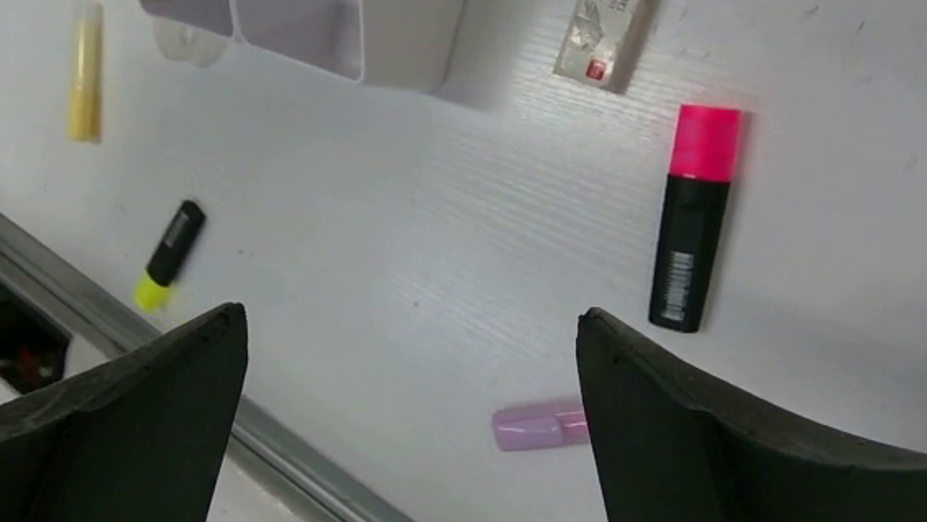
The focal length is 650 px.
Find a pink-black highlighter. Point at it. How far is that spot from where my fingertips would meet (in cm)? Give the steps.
Where the fingertips would meet: at (409, 319), depth: about 14.9 cm
Pink-black highlighter: at (694, 240), depth: about 29.1 cm
Ahead = object depth - fingertip depth = 29.1 - 14.9 = 14.2 cm
Right of the fingertips: about 12.4 cm
Down from the fingertips: about -1.7 cm
Total distance = sqrt(ahead^2 + right^2 + down^2) = sqrt(14.2^2 + 12.4^2 + (-1.7)^2) = 18.9 cm
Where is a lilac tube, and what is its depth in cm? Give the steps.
Position in the image: (537, 424)
Edge pixels: (536, 402), (542, 449)
Size in the image = sqrt((542 - 536)^2 + (449 - 402)^2) = 47 px
Actual size: about 2.5 cm
Distance from the camera = focal length * actual size / size in the image = 650 * 2.5 / 47 = 34.6 cm
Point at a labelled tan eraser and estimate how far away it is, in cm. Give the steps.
Position in the image: (604, 23)
Edge pixels: (573, 15), (643, 39)
Size in the image = sqrt((643 - 573)^2 + (39 - 15)^2) = 74 px
Actual size: about 3.5 cm
Distance from the camera = focal length * actual size / size in the image = 650 * 3.5 / 74 = 30.7 cm
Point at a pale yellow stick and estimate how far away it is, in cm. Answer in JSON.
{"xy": [87, 69], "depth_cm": 55.1}
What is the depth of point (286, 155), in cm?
44.3
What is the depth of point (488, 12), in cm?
34.9
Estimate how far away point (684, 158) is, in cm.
28.8
